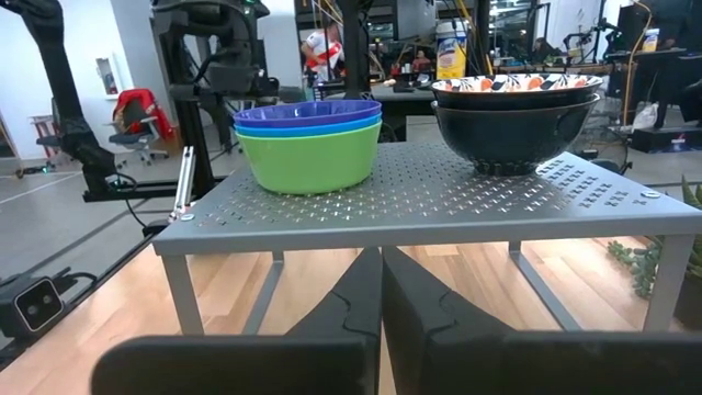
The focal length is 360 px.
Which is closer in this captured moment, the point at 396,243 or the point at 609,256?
the point at 396,243

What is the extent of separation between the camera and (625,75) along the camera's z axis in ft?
11.57

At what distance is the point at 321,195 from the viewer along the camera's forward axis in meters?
0.26

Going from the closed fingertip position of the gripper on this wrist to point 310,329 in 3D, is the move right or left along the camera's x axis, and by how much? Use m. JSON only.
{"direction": "left", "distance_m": 0.017}

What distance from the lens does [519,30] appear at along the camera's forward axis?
4412 mm

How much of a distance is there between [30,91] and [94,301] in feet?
16.50

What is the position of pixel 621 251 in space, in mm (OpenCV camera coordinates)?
(331, 64, 430)

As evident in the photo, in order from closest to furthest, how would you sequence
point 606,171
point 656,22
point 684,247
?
1. point 684,247
2. point 606,171
3. point 656,22

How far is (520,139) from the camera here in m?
0.23

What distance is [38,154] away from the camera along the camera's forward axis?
424.3 cm

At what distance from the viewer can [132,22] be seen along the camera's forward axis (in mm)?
4137

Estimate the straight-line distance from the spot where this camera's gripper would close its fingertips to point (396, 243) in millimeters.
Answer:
98

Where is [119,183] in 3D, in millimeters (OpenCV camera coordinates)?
(-535, -37, 816)

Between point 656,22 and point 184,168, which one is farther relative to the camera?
point 656,22

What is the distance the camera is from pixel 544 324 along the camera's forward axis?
333mm

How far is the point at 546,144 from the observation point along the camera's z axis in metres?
0.23

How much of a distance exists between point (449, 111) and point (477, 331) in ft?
0.72

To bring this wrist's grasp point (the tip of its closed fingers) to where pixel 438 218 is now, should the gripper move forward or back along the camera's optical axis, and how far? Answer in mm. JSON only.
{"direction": "forward", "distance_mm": 102}

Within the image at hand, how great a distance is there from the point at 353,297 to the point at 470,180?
226 millimetres

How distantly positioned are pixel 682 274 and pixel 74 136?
93.6 cm

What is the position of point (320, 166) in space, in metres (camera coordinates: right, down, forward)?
(-0.021, -0.023, 0.250)

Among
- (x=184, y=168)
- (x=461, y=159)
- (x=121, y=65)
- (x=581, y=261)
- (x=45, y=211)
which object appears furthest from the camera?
(x=121, y=65)

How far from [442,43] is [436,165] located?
116.6 cm

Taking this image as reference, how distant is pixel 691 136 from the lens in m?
3.47

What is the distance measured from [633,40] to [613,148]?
124.4 centimetres

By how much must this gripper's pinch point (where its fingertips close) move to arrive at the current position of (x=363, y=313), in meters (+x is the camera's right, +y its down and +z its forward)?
(-0.008, 0.002, -0.045)
